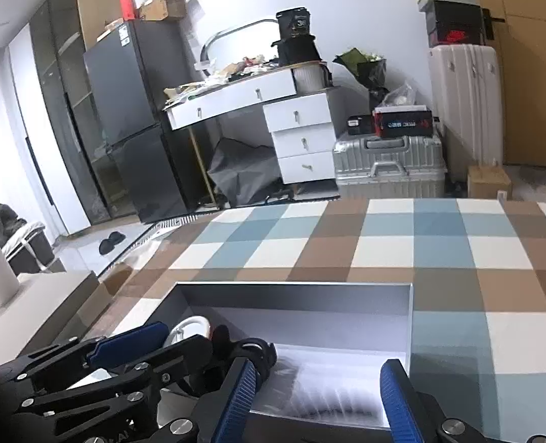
<question>Checking: how far is the surface at (439, 53) from my camera right now?</question>
<answer>1.106 metres</answer>
<question>What's the depth of the surface at (269, 106) in this frame?</question>
<answer>1.537 metres</answer>
<question>Which one is more distant from the lens: the surface at (473, 130) or the surface at (256, 299)?</question>
<answer>The surface at (473, 130)</answer>
<question>Using depth, how far is the surface at (471, 286) from the surface at (412, 117)?</question>
<answer>1.075 metres</answer>
<question>What's the depth to the surface at (471, 286)?</question>
<answer>0.231 metres</answer>
<question>Camera distance of the surface at (217, 99)?</question>
<answer>1.601 metres</answer>
<question>Depth of the surface at (412, 117) from the viewer?</question>
<answer>1.116 metres</answer>
